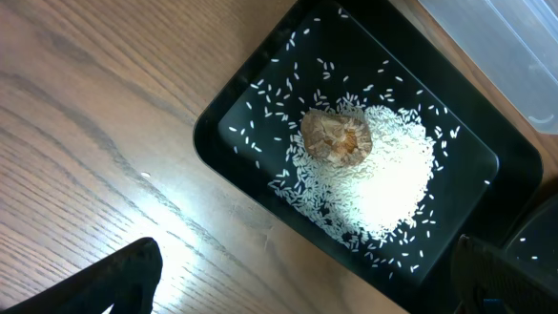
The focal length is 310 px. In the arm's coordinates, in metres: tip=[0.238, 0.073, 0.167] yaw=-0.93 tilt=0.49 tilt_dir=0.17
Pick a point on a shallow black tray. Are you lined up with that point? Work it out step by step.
Shallow black tray: pixel (478, 208)
Where the gripper would land: (257, 177)
Gap right in the picture ≈ 0.223 m
Gap up in the picture ≈ -0.038 m
Picture right, in the arm's axes = (cos(yaw), sin(yaw)) = (cos(-0.93), sin(-0.93)) = (0.598, -0.802)
Picture up, in the arm's axes = (-sin(yaw), cos(yaw)) = (0.802, 0.598)
Move = gap right × picture right + gap up × picture up = 0.223 × (0.598, -0.802) + (-0.038) × (0.802, 0.598) = (0.103, -0.202) m
Goal = tip + move = (0.238, 0.073) + (0.103, -0.202) = (0.341, -0.129) m
Length of the move = √(0.103² + (-0.202)²) = 0.227 m
Lined up (within 0.02 m)? 0.227 ≥ 0.02, so no
